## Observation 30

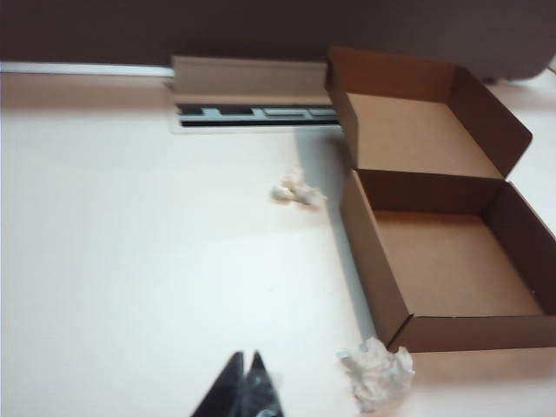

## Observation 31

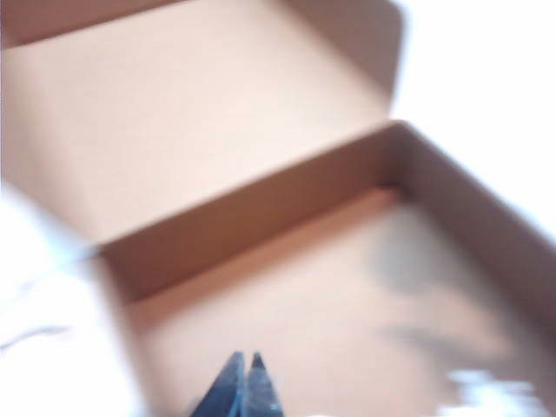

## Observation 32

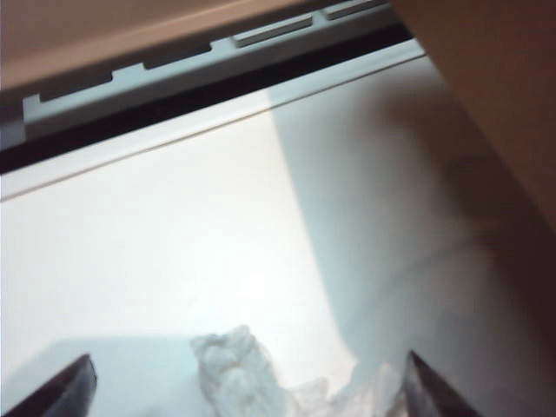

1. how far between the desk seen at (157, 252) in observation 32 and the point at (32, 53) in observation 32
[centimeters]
Close to 15.4 centimetres.
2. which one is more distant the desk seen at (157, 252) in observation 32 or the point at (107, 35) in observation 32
The point at (107, 35) in observation 32, by depth.
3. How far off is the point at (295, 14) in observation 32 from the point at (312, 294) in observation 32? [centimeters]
Best guess: 17.4 centimetres.
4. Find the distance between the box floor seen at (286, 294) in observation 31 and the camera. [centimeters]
The camera is 23.5 centimetres from the box floor seen at (286, 294) in observation 31.
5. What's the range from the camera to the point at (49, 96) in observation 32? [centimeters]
I'd say 20.6 centimetres.
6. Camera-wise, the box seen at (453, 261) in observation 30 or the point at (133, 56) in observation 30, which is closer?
That's the box seen at (453, 261) in observation 30.
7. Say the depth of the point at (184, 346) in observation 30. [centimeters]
Around 32.3 centimetres.
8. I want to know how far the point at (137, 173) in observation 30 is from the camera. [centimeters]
About 45.9 centimetres.
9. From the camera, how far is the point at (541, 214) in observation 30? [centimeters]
Around 55.3 centimetres.
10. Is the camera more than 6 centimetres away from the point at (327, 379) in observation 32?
Yes.
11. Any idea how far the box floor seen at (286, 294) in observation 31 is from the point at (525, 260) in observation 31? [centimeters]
About 12.9 centimetres.
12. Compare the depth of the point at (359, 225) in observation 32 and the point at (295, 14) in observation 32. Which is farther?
The point at (295, 14) in observation 32 lies farther out.
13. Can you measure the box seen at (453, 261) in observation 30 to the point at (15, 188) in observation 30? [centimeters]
It's about 47.8 centimetres.
